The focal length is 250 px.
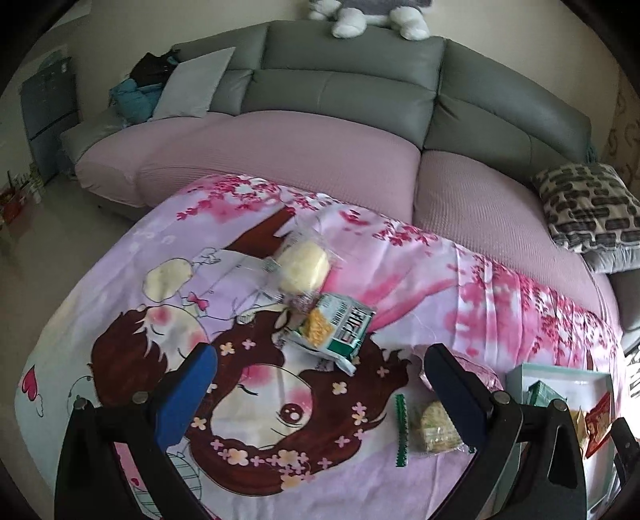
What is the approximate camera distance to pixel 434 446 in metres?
0.151

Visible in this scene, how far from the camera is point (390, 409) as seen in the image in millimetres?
189

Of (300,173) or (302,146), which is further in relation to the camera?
(302,146)

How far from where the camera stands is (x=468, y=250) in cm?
34.7

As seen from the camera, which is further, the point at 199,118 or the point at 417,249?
the point at 199,118

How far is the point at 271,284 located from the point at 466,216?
0.399m

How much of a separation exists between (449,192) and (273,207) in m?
0.386

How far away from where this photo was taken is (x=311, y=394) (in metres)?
0.196

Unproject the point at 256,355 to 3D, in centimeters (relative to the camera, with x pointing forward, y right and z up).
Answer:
(21.3, -5.8, -7.4)

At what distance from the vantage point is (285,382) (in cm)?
20.1

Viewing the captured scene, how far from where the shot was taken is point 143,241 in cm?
28.1

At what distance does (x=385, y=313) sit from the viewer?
25.5 centimetres

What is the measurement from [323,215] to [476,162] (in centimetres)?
69.3

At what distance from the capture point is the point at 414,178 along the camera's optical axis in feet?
1.892

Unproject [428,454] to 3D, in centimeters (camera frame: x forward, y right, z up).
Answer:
(15.9, 9.7, -15.8)

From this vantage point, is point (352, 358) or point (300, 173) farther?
point (300, 173)

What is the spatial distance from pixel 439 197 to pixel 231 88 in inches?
39.91

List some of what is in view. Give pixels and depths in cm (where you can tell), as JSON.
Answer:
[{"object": "round cracker pack", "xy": [434, 426], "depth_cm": 16.2}, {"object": "pink packet", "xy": [486, 376], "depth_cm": 16.5}, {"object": "pink printed cloth", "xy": [420, 288], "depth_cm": 27.9}, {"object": "clear-wrapped pale bun", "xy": [304, 262]}]
